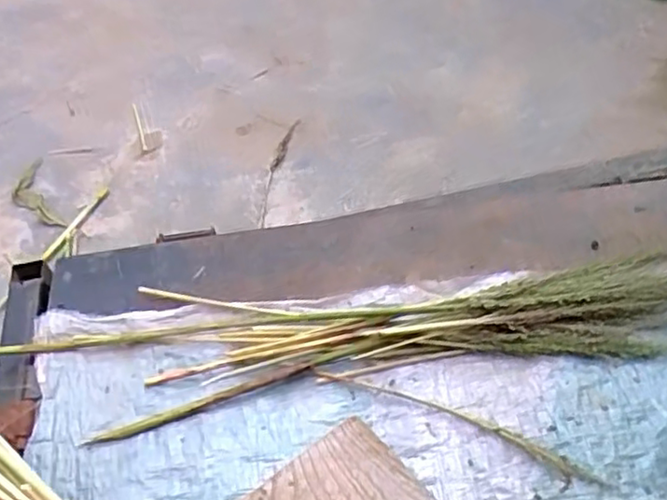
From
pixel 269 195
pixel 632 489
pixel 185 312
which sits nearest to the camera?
pixel 632 489

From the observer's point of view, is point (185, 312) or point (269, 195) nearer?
point (185, 312)

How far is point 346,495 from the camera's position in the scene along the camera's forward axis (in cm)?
60.5

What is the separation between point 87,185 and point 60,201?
2.86 inches

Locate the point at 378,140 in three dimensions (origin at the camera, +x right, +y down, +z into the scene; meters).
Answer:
(0.117, -0.287, 1.705)

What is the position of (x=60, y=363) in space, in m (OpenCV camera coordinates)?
(-0.301, 0.125, 0.719)

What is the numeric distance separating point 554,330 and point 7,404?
598 mm

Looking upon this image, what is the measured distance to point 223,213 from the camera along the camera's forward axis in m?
1.60

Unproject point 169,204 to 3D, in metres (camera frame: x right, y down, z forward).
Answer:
(-0.392, -0.108, 1.558)

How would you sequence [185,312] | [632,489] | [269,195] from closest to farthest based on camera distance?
[632,489]
[185,312]
[269,195]

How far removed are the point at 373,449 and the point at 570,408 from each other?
0.23m

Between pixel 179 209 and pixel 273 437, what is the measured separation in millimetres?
980

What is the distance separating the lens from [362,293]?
78.5cm

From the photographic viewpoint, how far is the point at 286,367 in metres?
0.71

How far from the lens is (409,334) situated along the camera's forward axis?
0.72 m

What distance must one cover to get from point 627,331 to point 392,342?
0.27m

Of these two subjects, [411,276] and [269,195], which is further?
[269,195]

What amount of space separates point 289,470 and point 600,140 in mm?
1664

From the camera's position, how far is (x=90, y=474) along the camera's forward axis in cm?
65.6

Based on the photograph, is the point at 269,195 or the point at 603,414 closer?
the point at 603,414

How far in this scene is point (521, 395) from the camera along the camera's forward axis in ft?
2.32

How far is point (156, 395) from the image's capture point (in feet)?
2.31

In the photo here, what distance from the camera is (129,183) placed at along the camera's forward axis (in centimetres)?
158.3
